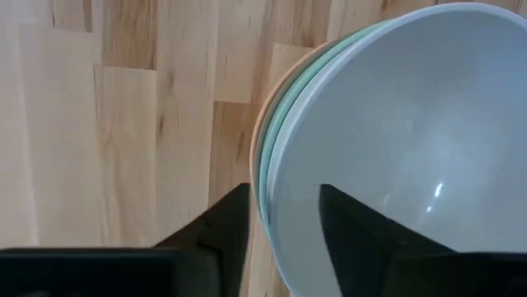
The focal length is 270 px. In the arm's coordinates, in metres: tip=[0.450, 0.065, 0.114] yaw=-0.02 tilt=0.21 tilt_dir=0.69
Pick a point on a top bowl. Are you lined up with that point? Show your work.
Top bowl: at (395, 157)
Spot straight below the gripper: (253, 142)
Error right in the picture ≈ 0.081 m
Error up in the picture ≈ 0.002 m
Picture right, in the arm's axes = (cos(yaw), sin(yaw)) = (cos(-0.02), sin(-0.02)) = (1.000, -0.020)
Picture up, in the arm's axes = (-sin(yaw), cos(yaw)) = (0.020, 1.000)
Move = error right × picture right + error up × picture up = 0.081 × (1.000, -0.020) + 0.002 × (0.020, 1.000) = (0.081, 0.000) m
Target = tip + move = (0.450, 0.065) + (0.081, 0.000) = (0.531, 0.065) m
Length of the move = √(0.081² + 0.000²) = 0.081 m
Lined up (within 0.02 m)? 0.081 ≥ 0.02, so no
